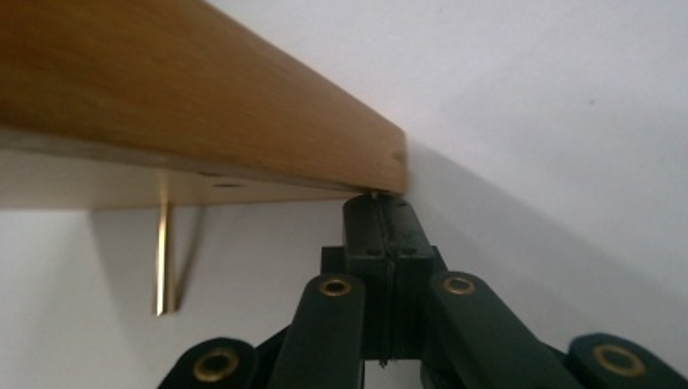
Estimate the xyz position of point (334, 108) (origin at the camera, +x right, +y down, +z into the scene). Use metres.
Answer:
(-0.002, -0.018, 0.079)

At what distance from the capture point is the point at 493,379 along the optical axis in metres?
0.048

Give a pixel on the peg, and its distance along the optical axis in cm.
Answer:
(163, 258), 15.6 cm

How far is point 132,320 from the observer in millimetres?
147

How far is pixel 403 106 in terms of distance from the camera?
0.144m

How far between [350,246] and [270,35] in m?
0.168

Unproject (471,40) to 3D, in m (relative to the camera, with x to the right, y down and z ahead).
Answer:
(0.049, -0.060, 0.146)

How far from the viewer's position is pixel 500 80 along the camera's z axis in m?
0.132

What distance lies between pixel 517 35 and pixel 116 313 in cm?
19.1

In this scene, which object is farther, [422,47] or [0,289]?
[0,289]

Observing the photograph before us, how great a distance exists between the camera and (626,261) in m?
0.091

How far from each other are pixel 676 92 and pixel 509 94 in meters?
0.044

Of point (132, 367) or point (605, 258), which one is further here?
point (132, 367)

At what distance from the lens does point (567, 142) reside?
112 mm

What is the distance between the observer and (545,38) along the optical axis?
5.22 inches

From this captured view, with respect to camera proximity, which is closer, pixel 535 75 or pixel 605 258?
pixel 605 258

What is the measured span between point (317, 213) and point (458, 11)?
103mm

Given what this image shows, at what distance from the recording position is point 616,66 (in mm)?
117
